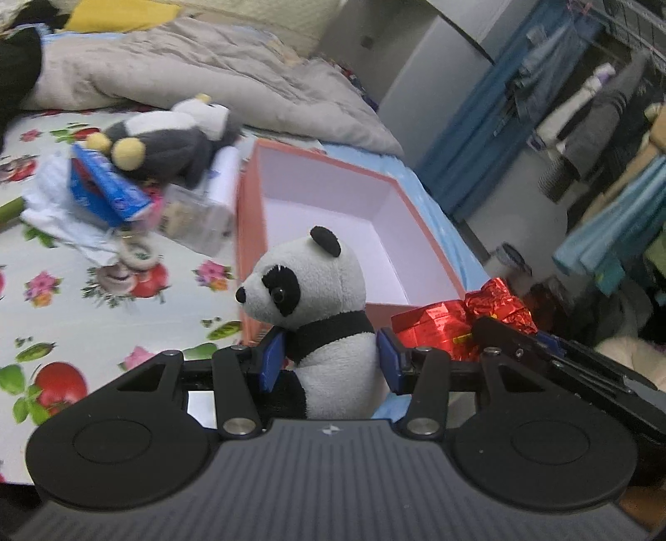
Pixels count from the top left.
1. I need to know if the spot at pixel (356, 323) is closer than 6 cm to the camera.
no
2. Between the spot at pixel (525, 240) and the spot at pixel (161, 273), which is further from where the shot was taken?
the spot at pixel (525, 240)
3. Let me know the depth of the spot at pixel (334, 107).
around 95.1 cm
